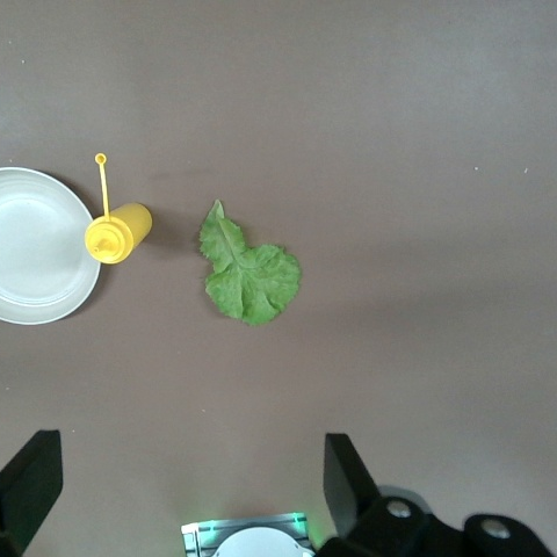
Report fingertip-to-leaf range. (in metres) 0.429 m
